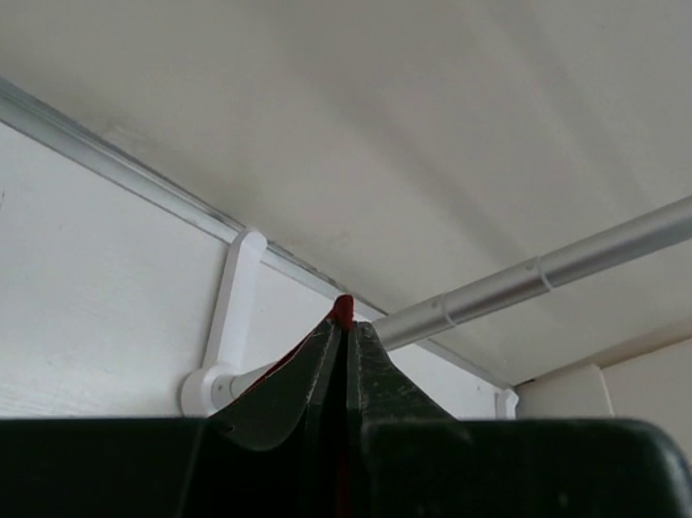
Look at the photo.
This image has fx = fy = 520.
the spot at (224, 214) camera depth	56.7 cm
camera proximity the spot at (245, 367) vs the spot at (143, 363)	The spot at (143, 363)
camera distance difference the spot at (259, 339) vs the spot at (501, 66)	10.8 cm
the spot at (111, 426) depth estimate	3.4 cm
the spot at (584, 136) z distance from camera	49.1 cm
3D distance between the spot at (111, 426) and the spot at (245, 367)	49.2 cm
